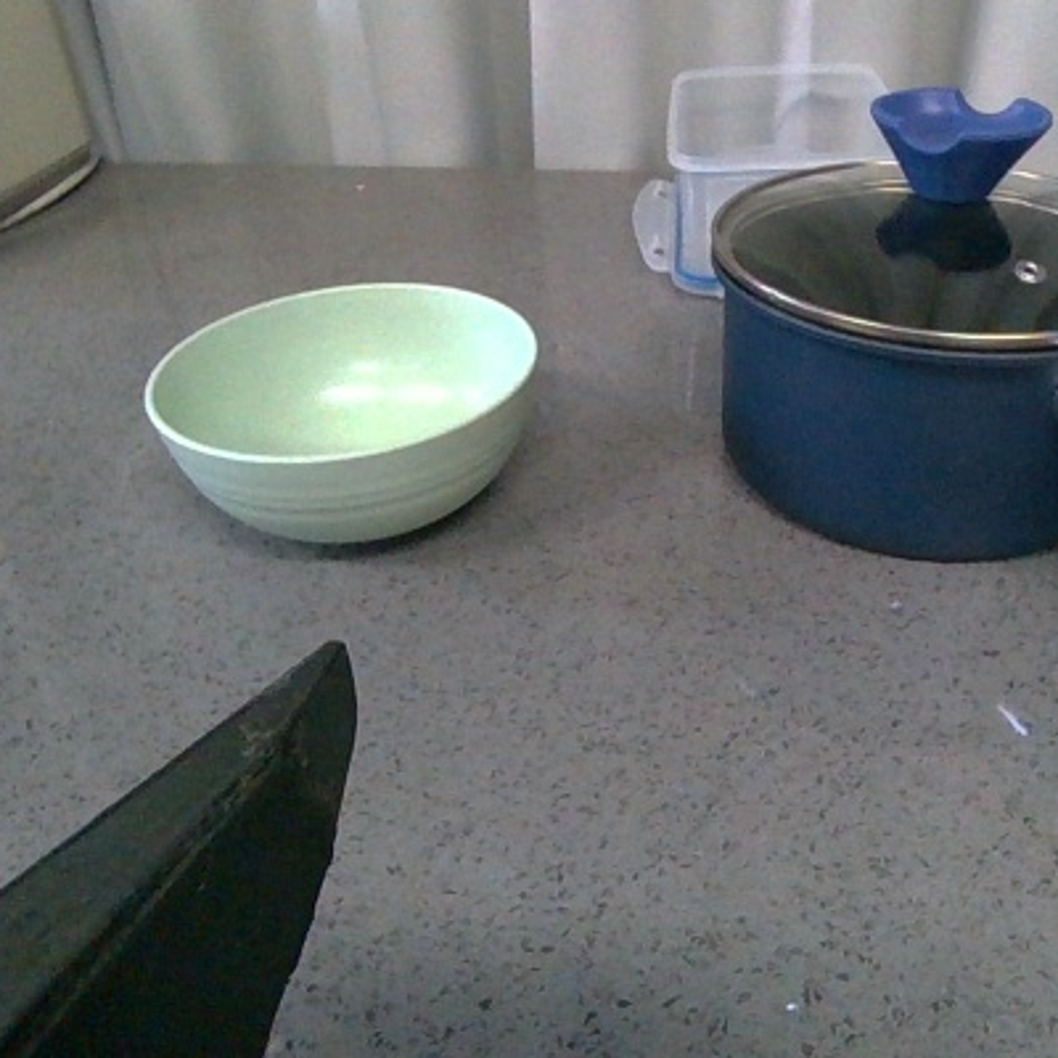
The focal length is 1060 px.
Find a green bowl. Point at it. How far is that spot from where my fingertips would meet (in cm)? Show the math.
Where the fingertips would meet: at (766, 672), depth ~ 10.0 cm
Green bowl: at (342, 411), depth ~ 43.3 cm
Forward = object depth - fingertip depth = 43.3 - 10.0 = 33.3 cm
Right of the fingertips ~ -14.8 cm
Down from the fingertips ~ -3.3 cm
Distance = sqrt(forward**2 + right**2 + down**2) = sqrt(33.3**2 + (-14.8)**2 + (-3.3)**2) = 36.6 cm
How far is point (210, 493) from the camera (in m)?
0.346
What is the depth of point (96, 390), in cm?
48.0
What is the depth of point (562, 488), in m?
0.410
